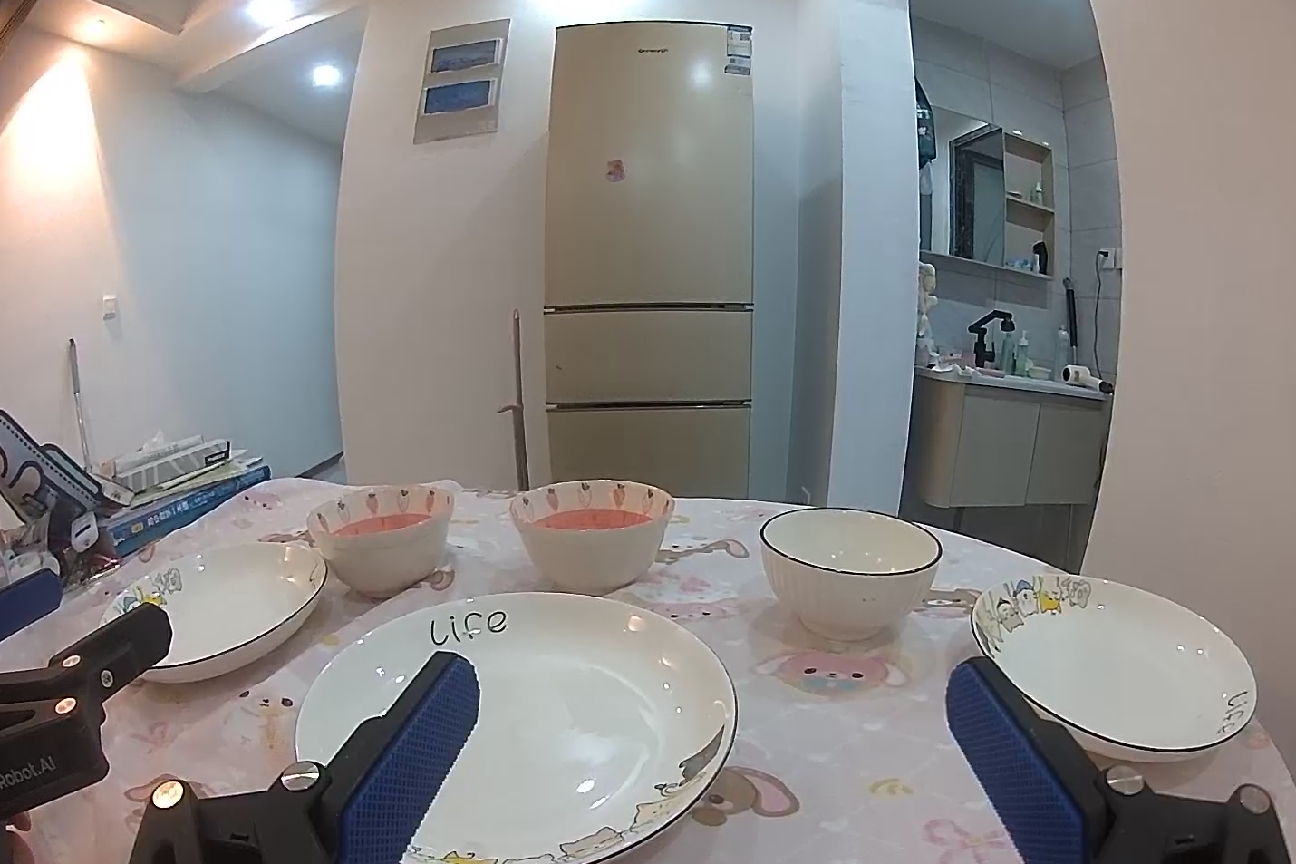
<question>If this picture were projected onto a translucent screen, which side would the white cartoon plate located at [235, 601] be on for someone watching from behind it: left or right?
(A) left
(B) right</question>
<answer>B</answer>
<question>If the robot was trying to centre the plain white ribbed bowl located at [848, 548], did its aim overshoot to the left?
(A) yes
(B) no</question>
<answer>A</answer>
